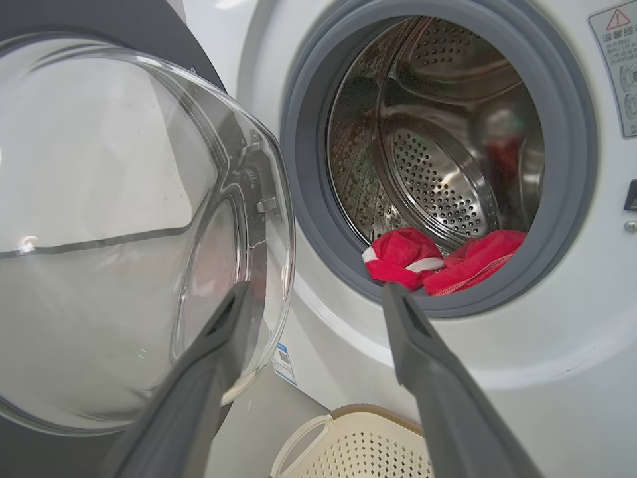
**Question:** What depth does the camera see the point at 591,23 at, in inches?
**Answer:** Approximately 8.3 inches.

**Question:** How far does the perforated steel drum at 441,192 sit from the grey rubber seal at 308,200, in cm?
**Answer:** Approximately 37.5 centimeters.

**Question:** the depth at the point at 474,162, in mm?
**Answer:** Approximately 638 millimeters.

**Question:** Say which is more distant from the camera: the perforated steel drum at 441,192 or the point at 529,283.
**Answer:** The perforated steel drum at 441,192.

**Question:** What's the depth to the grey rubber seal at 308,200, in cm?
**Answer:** Approximately 46.5 centimeters.

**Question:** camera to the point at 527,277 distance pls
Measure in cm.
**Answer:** Approximately 28.7 centimeters.

